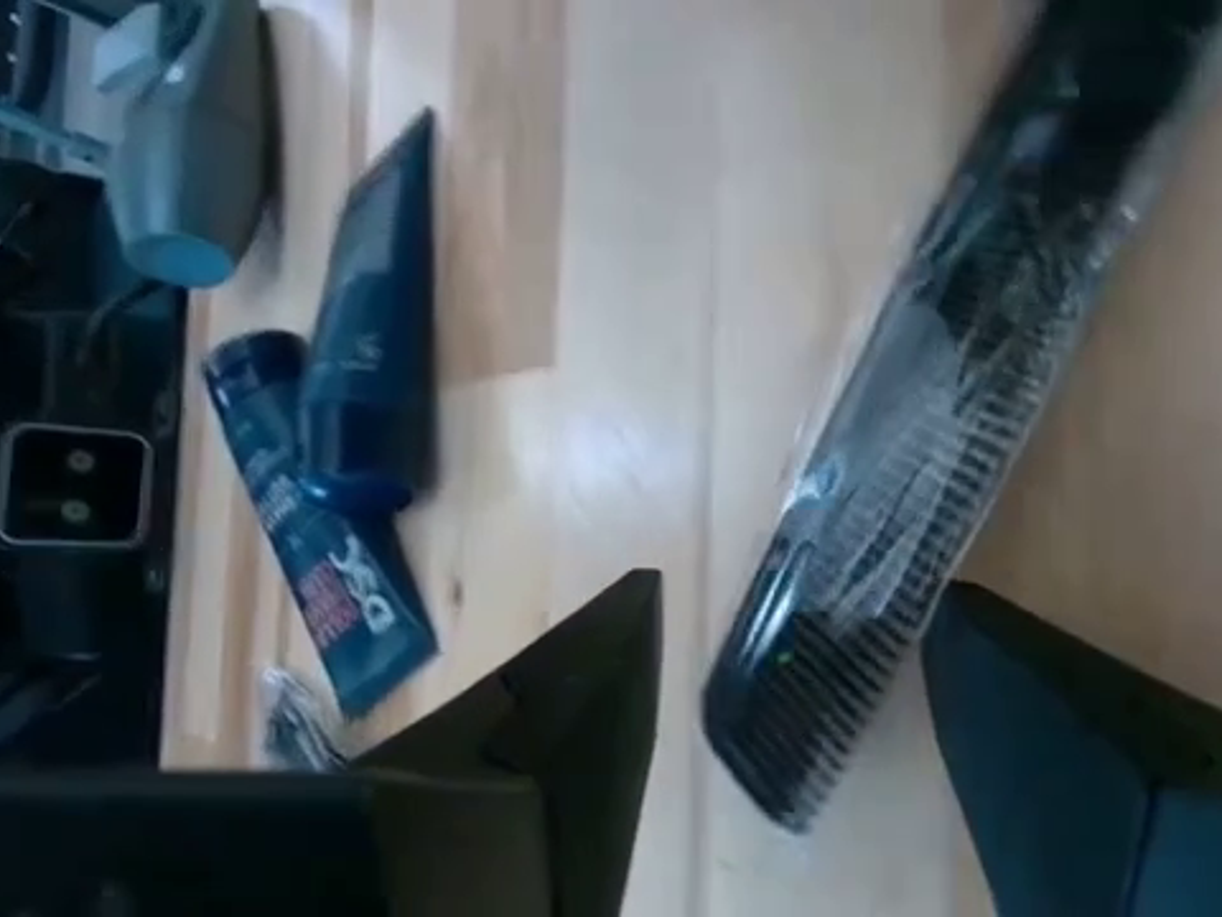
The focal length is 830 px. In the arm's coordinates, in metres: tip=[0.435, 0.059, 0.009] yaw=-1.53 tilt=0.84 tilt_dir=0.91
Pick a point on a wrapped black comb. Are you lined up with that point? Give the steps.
Wrapped black comb: pixel (943, 434)
Where the gripper would land if lowered vertically: (806, 602)
Offset right in the picture ≈ 0.019 m
Offset up in the picture ≈ 0.021 m
Picture right, in the arm's axes = (cos(yaw), sin(yaw)) = (cos(-1.53), sin(-1.53)) = (0.041, -0.999)
Picture up, in the arm's axes = (-sin(yaw), cos(yaw)) = (0.999, 0.041)
Move = offset right · picture right + offset up · picture up = 0.019 · (0.041, -0.999) + 0.021 · (0.999, 0.041) = (0.022, -0.018) m
New position = tip + move = (0.435, 0.059) + (0.022, -0.018) = (0.457, 0.041) m
Length of the move = √(0.022² + (-0.018)²) = 0.028 m
Lined up (within 0.02 m)? 0.028 ≥ 0.02, so no
